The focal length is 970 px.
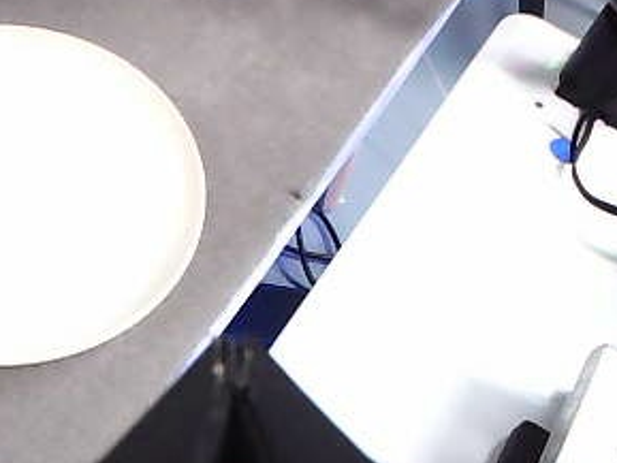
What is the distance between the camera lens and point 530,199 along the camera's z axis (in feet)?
1.908

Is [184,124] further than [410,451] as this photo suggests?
Yes

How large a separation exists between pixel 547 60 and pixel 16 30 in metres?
0.342

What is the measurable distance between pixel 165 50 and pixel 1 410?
23.8 cm

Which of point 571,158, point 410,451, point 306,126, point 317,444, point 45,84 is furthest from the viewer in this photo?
point 571,158

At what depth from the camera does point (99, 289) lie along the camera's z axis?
1.535ft

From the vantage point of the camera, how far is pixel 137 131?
0.521 m

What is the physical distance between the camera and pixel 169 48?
22.39 inches

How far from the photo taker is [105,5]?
1.880 feet

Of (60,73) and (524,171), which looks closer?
(60,73)

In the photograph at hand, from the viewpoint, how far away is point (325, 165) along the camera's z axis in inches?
21.85

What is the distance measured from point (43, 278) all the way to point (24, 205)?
0.043 meters

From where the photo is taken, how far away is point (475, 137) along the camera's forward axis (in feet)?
1.955

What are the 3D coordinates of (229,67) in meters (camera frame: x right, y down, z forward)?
(-0.047, -0.099, 0.574)

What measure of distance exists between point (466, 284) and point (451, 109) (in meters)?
0.122

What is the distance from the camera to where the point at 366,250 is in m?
0.534

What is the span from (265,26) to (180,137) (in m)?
0.117

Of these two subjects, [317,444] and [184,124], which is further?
[184,124]

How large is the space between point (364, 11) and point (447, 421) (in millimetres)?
275

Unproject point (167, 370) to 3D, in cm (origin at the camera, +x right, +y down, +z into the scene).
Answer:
(-6.8, 6.6, 46.5)

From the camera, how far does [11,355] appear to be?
43.9cm

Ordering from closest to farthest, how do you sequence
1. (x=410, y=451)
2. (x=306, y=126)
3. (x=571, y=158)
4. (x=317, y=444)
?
(x=317, y=444), (x=410, y=451), (x=306, y=126), (x=571, y=158)

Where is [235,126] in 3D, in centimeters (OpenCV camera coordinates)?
(-4.2, -6.0, 55.2)
